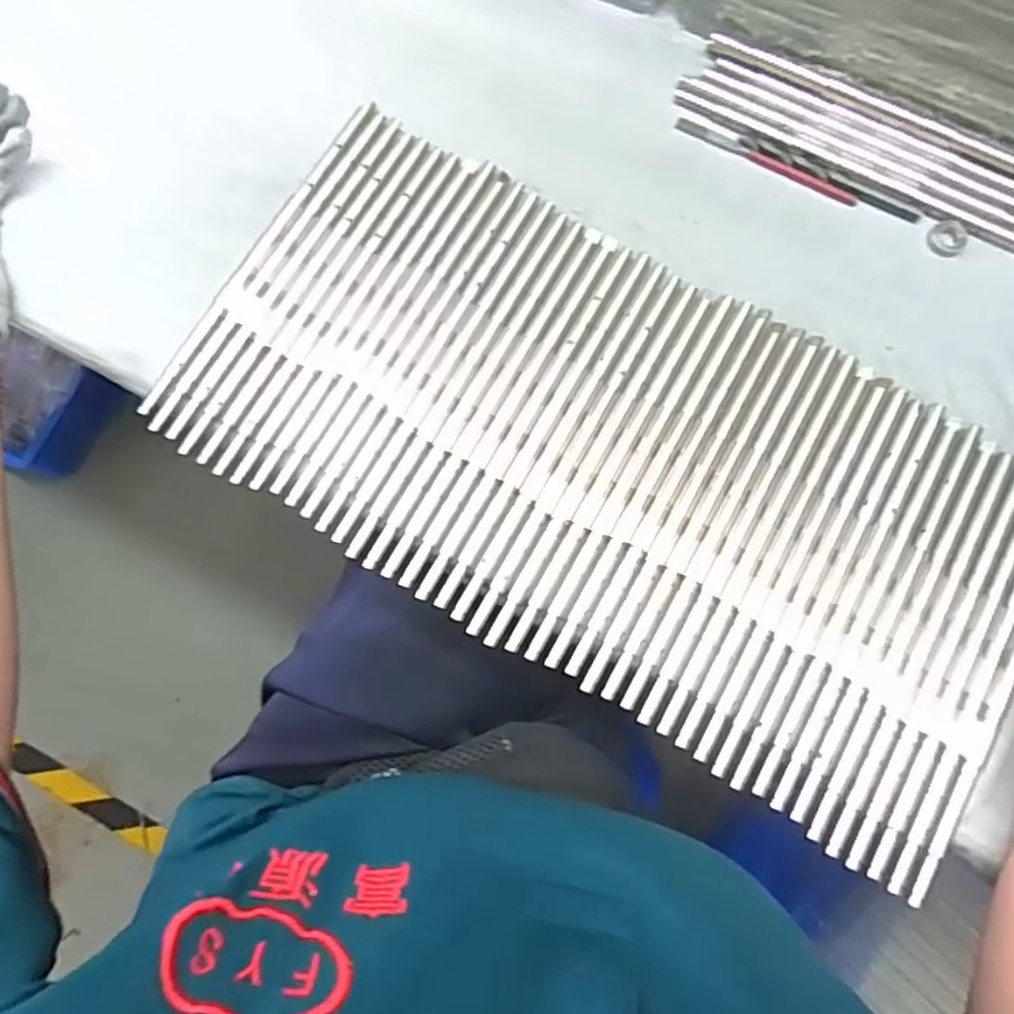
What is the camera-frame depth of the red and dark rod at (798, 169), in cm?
38.7
